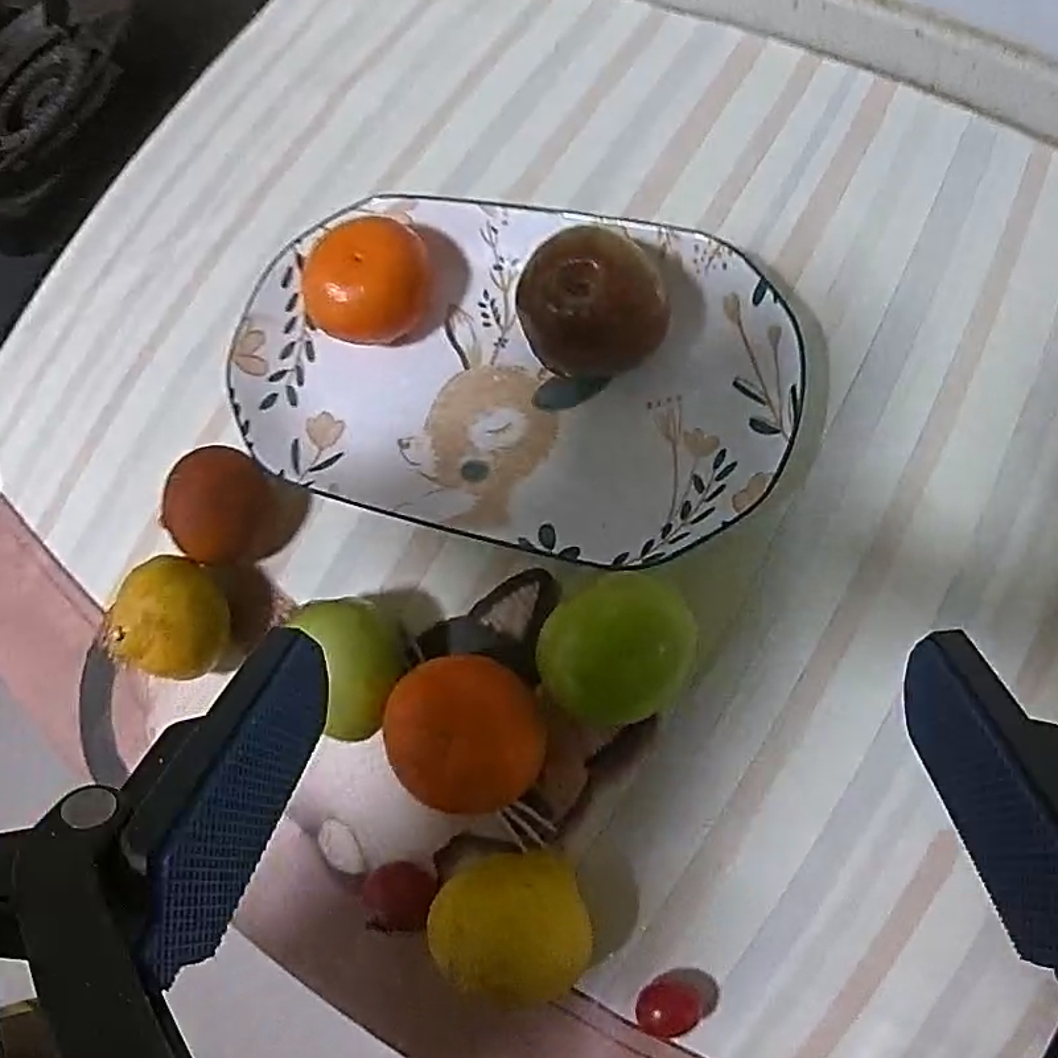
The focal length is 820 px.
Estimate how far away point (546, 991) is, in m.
0.241
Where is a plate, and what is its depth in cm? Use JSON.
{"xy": [445, 428], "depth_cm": 36.8}
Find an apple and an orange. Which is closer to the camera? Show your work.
Apple: at (365, 649), depth ~ 30.1 cm
Orange: at (365, 279), depth ~ 35.0 cm
Comparison: 30.1 < 35.0
Answer: apple
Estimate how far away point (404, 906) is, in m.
0.280
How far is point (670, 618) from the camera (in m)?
0.287
